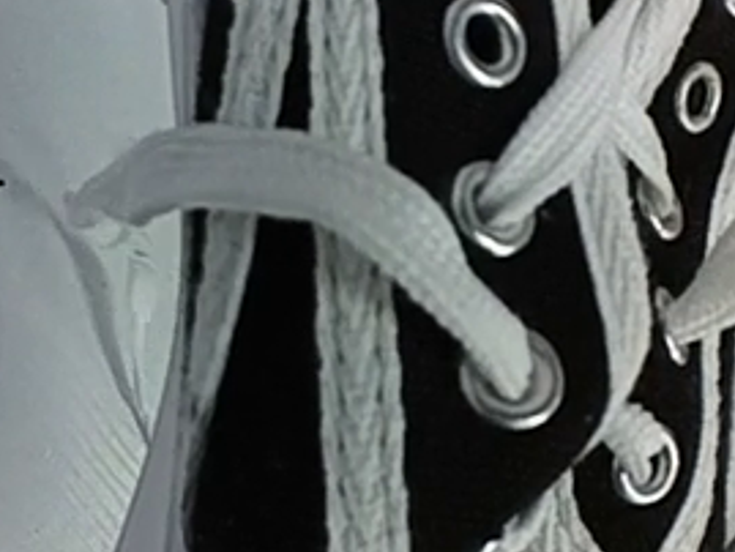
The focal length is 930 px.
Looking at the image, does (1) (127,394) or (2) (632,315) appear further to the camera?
(1) (127,394)

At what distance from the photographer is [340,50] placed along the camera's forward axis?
0.250ft

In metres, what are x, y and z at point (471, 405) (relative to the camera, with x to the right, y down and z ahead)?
(0.009, 0.011, 0.078)

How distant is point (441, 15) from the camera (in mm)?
79

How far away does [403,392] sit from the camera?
0.08 meters

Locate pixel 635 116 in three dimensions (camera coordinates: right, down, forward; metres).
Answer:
(0.027, -0.015, 0.089)

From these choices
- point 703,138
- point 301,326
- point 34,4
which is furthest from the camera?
point 34,4

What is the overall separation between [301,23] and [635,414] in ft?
0.16

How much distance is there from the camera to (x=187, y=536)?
77 millimetres

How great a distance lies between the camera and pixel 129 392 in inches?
12.56

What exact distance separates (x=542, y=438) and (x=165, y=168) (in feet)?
0.13

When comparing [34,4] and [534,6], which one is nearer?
[534,6]

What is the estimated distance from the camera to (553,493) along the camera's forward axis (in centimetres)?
8.4

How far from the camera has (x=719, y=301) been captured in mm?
96

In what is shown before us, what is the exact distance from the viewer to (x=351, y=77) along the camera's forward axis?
7.6 centimetres

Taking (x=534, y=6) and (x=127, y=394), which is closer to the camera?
(x=534, y=6)

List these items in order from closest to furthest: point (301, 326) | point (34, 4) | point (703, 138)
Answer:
1. point (301, 326)
2. point (703, 138)
3. point (34, 4)

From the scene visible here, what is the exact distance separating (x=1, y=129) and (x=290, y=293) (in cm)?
26.8

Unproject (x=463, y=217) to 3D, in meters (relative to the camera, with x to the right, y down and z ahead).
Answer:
(0.008, -0.005, 0.080)

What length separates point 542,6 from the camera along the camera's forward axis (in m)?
0.08

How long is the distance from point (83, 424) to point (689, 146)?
0.26 metres

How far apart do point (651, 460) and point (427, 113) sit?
43 millimetres
